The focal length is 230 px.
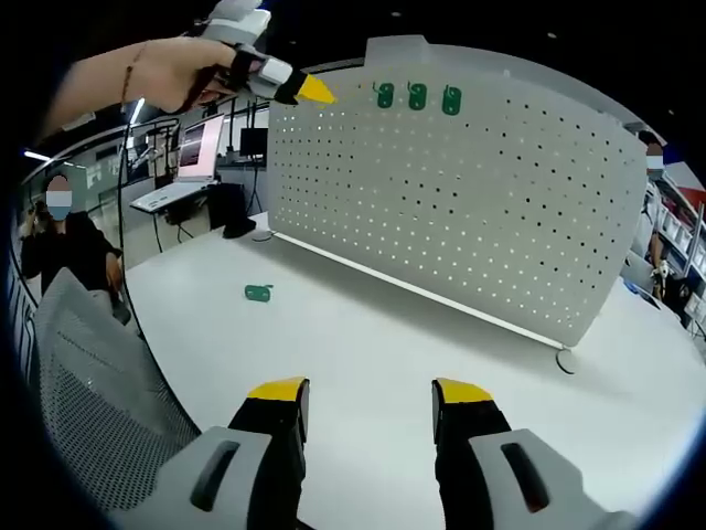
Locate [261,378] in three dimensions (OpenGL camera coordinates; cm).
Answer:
(-11.8, -12.0, -22.4)

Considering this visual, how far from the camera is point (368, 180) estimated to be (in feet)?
1.188

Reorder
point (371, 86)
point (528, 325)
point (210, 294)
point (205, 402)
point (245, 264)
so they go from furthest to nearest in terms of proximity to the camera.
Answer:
point (245, 264), point (210, 294), point (528, 325), point (371, 86), point (205, 402)

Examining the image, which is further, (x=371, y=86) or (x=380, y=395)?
(x=371, y=86)

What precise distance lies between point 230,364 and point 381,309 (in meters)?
0.230

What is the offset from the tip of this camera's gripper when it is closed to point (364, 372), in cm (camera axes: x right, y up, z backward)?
(-1.4, -6.1, -12.4)

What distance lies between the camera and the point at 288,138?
16.14 inches

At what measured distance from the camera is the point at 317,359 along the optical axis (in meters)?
0.261

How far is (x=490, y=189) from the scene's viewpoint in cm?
27.1

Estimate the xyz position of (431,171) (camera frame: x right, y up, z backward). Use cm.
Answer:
(9.3, 14.3, -30.5)

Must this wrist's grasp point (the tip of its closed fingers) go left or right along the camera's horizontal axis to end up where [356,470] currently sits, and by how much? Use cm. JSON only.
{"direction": "left", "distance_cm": 2.0}

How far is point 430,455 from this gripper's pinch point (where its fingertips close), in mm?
136

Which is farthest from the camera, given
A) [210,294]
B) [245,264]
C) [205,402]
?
[245,264]

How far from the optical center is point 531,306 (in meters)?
0.297

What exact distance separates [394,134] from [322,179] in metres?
0.164

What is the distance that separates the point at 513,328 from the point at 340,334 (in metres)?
0.282

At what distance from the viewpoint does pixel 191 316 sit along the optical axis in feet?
0.916

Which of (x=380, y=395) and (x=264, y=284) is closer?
(x=380, y=395)

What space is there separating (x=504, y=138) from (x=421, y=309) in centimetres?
28.5

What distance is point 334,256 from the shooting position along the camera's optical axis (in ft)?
1.576

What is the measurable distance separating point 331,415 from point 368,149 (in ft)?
1.209

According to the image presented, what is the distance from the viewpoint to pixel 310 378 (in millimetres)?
236

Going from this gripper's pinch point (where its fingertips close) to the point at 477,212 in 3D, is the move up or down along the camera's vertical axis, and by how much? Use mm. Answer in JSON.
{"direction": "up", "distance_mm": 138}

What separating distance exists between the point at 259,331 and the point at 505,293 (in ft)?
1.190

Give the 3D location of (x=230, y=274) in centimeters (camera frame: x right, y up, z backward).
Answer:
(-25.9, -0.6, -38.7)

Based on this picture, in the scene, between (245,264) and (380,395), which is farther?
(245,264)

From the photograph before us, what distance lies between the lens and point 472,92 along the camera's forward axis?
221mm
